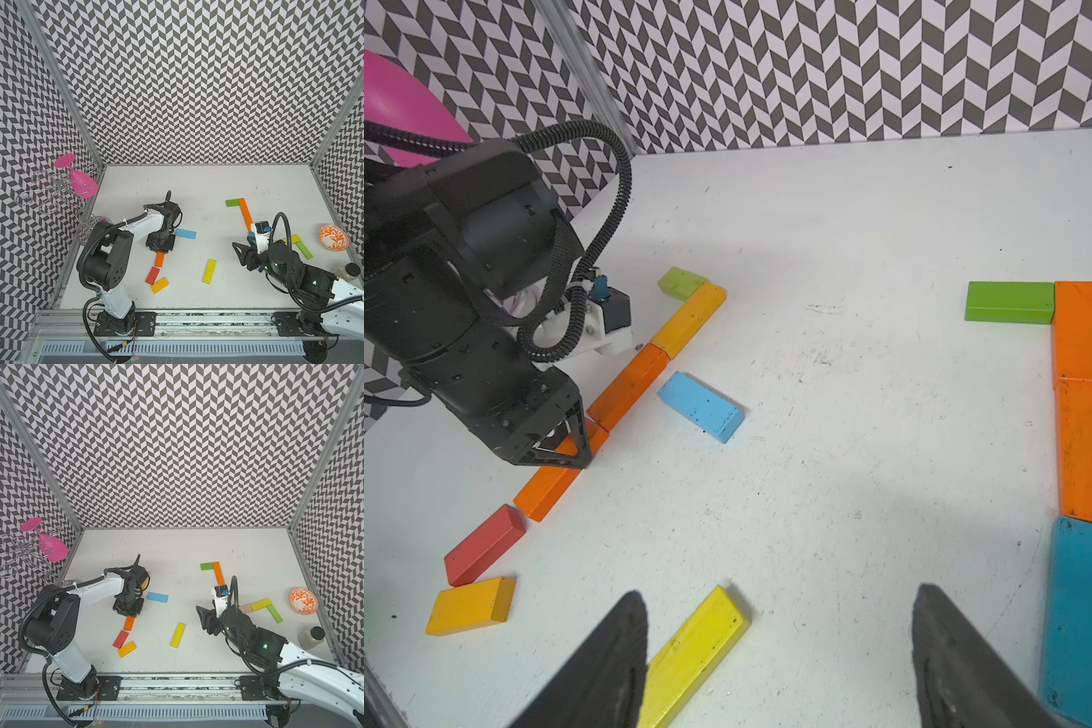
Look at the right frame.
[request] How much does the wrist need to advance for the fingertips to be even with the yellow block @ (693, 651)?
[reply] Around 0.087 metres forward.
[request] From the hand camera, give the yellow block @ (693, 651)'s vertical offset from the gripper centerline.
[reply] 0.156 metres down in the wrist view.
[request] Is the gripper to the left of the yellow block @ (693, 651) in the image?
[reply] no
